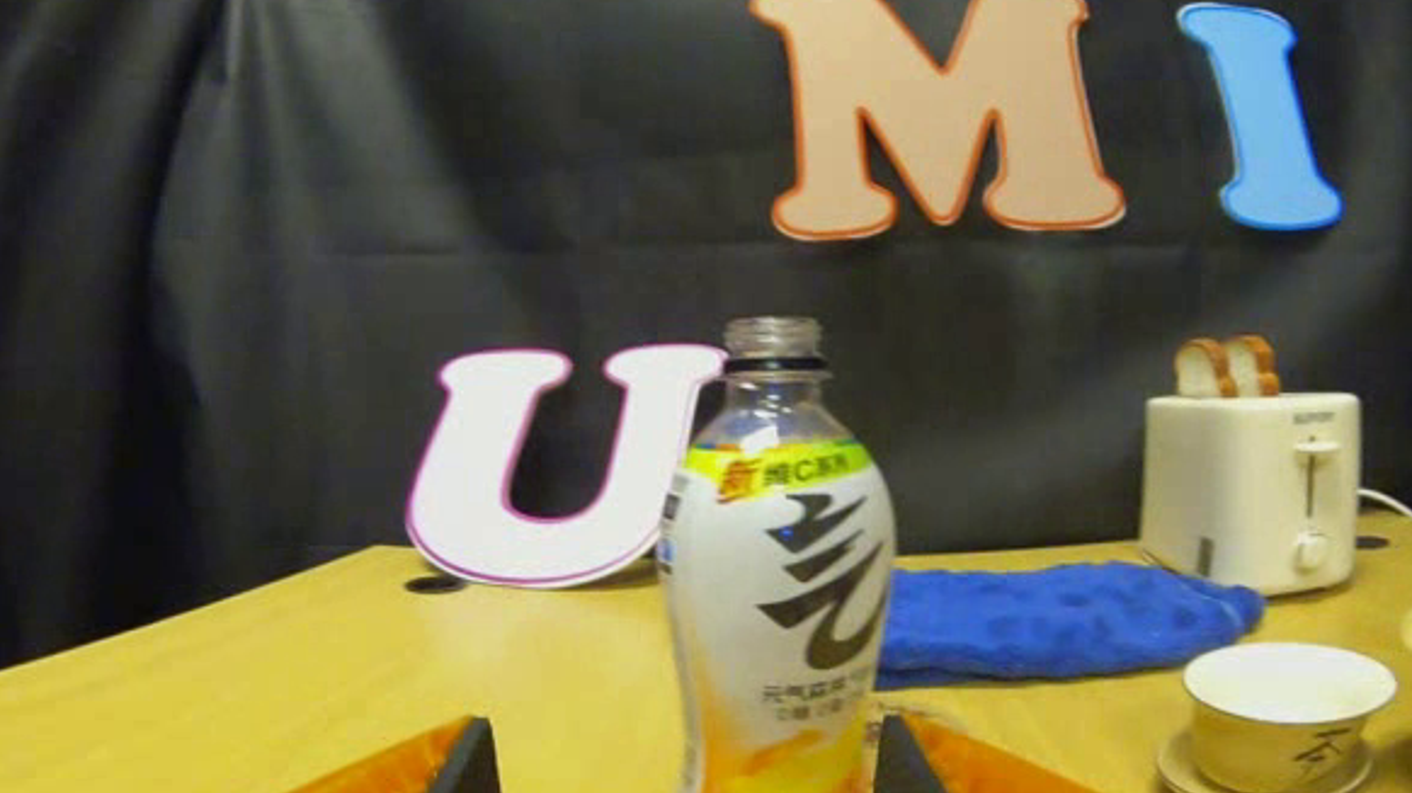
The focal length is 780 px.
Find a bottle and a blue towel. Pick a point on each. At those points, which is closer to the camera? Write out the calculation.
Bottle: at (777, 549), depth ≈ 18.5 cm
Blue towel: at (1056, 622), depth ≈ 42.7 cm
Depths: 18.5 < 42.7
Closer to the camera: bottle
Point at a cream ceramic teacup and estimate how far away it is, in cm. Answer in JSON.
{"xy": [1284, 694], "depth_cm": 22.9}
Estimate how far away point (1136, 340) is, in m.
0.730
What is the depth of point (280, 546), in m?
0.843
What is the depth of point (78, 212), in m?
0.628
